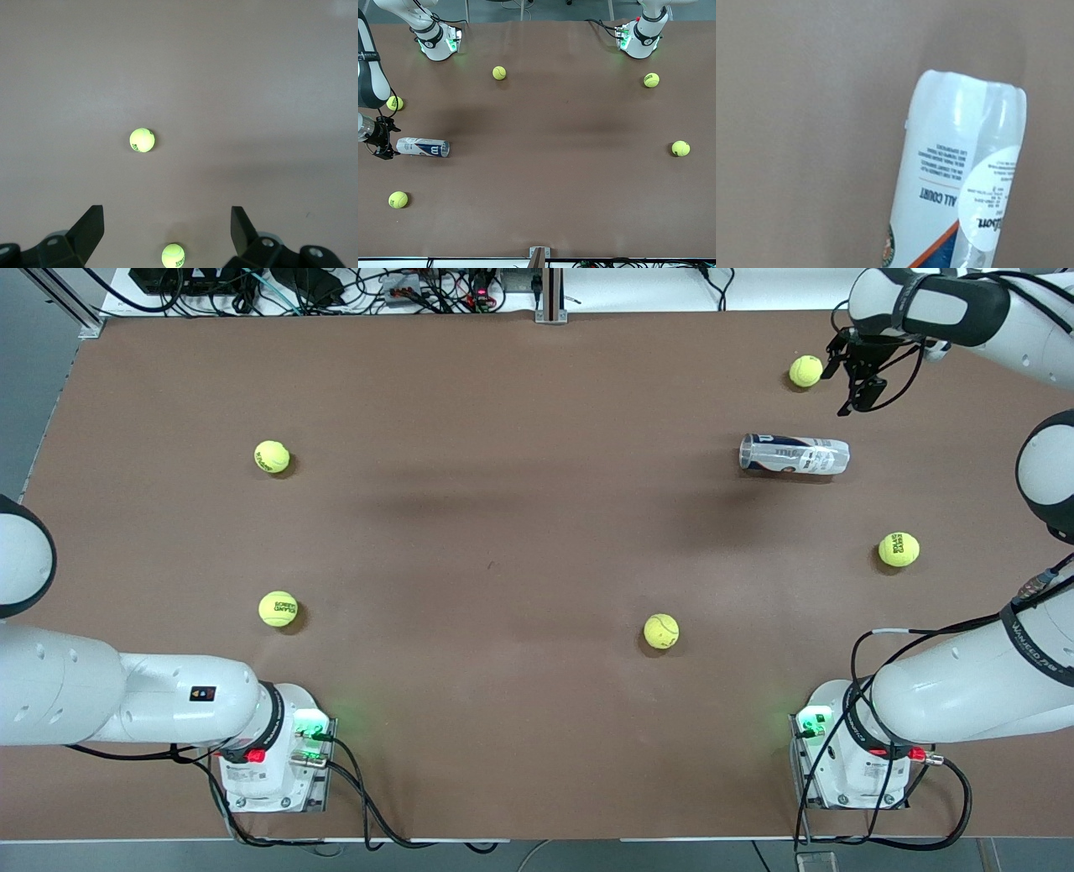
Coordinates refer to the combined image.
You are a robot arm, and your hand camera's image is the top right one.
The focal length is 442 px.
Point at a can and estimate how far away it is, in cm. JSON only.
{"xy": [950, 243], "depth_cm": 26.6}
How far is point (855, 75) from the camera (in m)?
0.311
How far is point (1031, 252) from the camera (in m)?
0.346
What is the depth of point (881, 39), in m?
0.307
